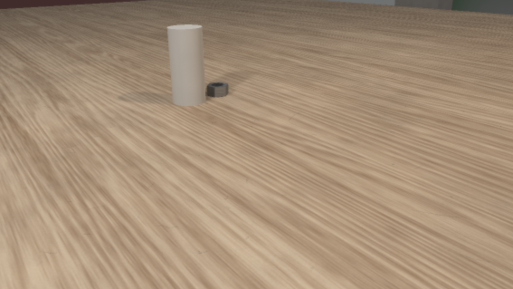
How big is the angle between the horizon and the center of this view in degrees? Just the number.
23
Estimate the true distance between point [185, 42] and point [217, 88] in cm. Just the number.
5
